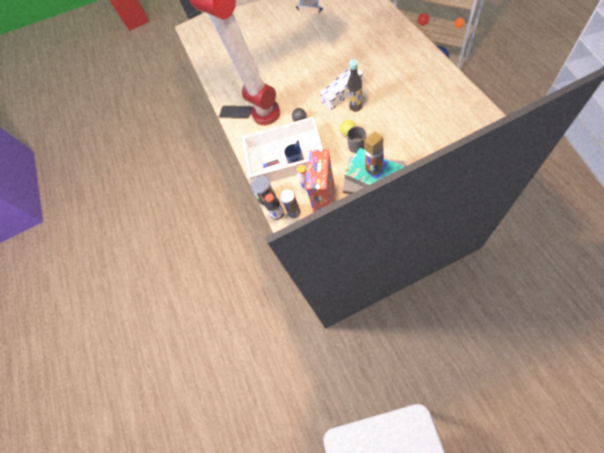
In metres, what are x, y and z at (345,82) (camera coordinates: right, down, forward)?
(0.185, -0.606, 1.560)

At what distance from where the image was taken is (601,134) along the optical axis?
7.023 ft

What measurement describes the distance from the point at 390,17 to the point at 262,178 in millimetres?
1073

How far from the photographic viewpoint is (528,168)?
136.2 centimetres

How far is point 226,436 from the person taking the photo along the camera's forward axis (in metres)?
1.983

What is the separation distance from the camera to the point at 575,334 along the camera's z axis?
190.2 cm

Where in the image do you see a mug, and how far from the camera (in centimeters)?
(293, 152), 150.6 centimeters

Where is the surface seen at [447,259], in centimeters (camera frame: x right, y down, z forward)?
(79.2, 17.7, 201.4)

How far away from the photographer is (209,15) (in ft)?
3.806

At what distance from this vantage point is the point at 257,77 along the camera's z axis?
142.0 cm

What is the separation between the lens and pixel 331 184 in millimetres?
1335

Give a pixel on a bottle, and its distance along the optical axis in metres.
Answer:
(355, 88), 1.447 metres

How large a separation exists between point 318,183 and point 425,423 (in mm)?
1045

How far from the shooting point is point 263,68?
1772 millimetres

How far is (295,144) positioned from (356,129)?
0.245 meters

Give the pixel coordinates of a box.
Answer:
(320, 179)

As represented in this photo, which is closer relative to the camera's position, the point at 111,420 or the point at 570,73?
the point at 111,420

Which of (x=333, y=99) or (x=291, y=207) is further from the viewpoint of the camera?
(x=333, y=99)

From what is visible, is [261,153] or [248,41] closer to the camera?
[261,153]

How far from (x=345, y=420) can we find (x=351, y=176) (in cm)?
131.0
